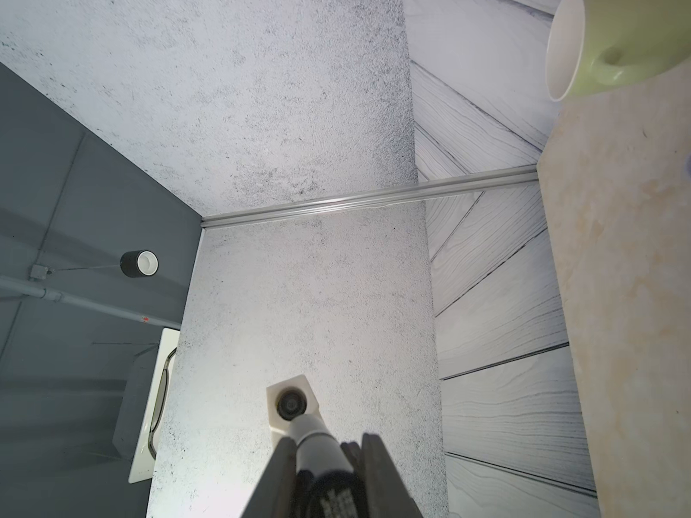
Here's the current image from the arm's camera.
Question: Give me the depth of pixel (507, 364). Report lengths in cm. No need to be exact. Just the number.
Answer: 57

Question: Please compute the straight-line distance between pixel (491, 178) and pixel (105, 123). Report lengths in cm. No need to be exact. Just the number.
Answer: 86

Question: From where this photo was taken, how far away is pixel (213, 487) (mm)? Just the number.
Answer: 614

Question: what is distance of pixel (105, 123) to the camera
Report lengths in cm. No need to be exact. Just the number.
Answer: 61

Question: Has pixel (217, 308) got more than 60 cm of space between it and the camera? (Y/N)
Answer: Y

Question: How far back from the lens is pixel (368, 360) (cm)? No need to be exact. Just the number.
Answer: 65

